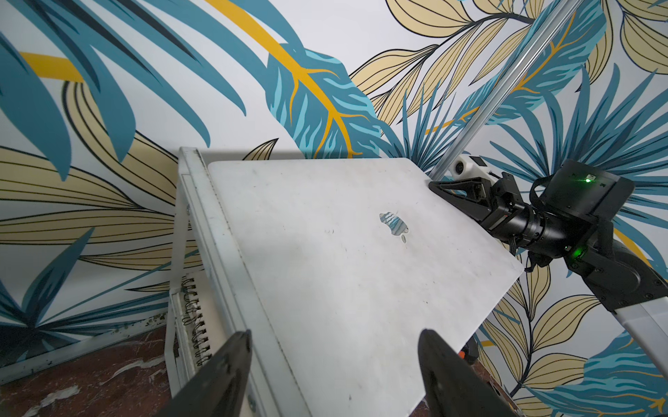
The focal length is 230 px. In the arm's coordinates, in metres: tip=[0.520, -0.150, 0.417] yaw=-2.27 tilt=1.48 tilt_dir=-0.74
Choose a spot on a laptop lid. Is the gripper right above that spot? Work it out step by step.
Laptop lid: pixel (325, 260)
Where the gripper would land: (294, 386)
Error right in the image ≈ 0.011 m
Error up in the image ≈ 0.081 m
Image right, in the arm's axes = (cos(yaw), sin(yaw)) = (cos(-2.27), sin(-2.27)) = (-0.644, -0.765)
Image up, in the arm's axes = (-sin(yaw), cos(yaw)) = (0.765, -0.644)
Move = error right · image right + error up · image up = 0.011 · (-0.644, -0.765) + 0.081 · (0.765, -0.644) = (0.055, -0.061) m
Goal = tip + move = (0.520, -0.150) + (0.055, -0.061) = (0.575, -0.211) m
Distance to move = √(0.055² + (-0.061)²) = 0.082 m
Lined up (within 0.02 m)? 0.082 ≥ 0.02, so no
